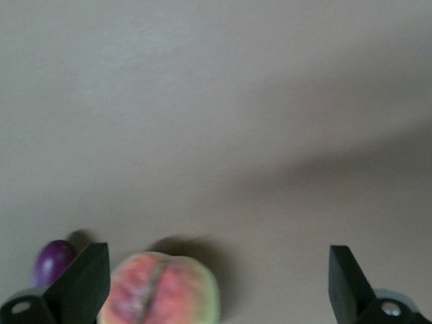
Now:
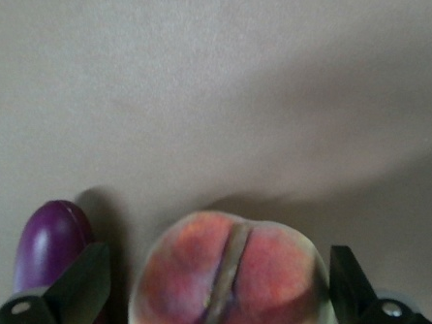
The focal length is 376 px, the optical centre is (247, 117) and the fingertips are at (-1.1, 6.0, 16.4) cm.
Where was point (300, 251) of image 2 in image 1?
[194, 281]
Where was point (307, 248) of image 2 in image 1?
[199, 279]
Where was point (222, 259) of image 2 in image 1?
[149, 283]
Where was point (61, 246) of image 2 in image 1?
[61, 267]
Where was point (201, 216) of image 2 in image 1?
[142, 257]
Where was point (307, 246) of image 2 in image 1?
[200, 278]
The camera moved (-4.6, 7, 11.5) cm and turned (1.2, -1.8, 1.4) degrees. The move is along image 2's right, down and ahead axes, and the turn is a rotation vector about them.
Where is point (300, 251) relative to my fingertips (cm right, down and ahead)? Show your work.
Match in image 1: (194, 281)
Lens distortion: small
Corrected for the turn = (194, 281) rotated by (-1.2, 1.8, -1.4) degrees = (210, 291)
Parallax in x = 210 - 300 = -90 px
Pixels from centre = 210 - 247 = -37 px
Depth = (focal length × move right - pixels from centre × move ahead) / parallax = (376 × (-4.6) - (-37) × 11.5) / (-90) = (-1729.6 - (-425.5)) / (-90) = -1304.1 / (-90) = 14.5 cm
Right of the camera = (x - centre x) × depth / focal length = (300 - 247) × 14.5 / 376 = 2.0 cm
Down from the camera = (y - centre y) × depth / focal length = (251 - 117) × 14.5 / 376 = 5.2 cm
Offset = (right, down, depth) - fingertips = (2.0, 5.2, 14.5) - (-1.1, 6.0, 16.4) = (3.1, -0.8, -1.9) cm
Between the fingers? maybe
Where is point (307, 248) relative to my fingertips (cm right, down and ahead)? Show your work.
Match in image 1: (199, 279)
Lens distortion: small
Corrected for the turn = (199, 279) rotated by (-1.2, 1.8, -1.4) degrees = (215, 289)
Parallax in x = 215 - 307 = -92 px
Pixels from centre = 215 - 247 = -32 px
Depth = (focal length × move right - pixels from centre × move ahead) / parallax = (376 × (-4.6) - (-32) × 11.5) / (-92) = (-1729.6 - (-368)) / (-92) = -1361.6 / (-92) = 14.8 cm
Right of the camera = (x - centre x) × depth / focal length = (307 - 247) × 14.8 / 376 = 2.4 cm
Down from the camera = (y - centre y) × depth / focal length = (248 - 117) × 14.8 / 376 = 5.2 cm
Offset = (right, down, depth) - fingertips = (2.4, 5.2, 14.8) - (-1.1, 6.0, 16.4) = (3.5, -0.8, -1.6) cm
Between the fingers? maybe
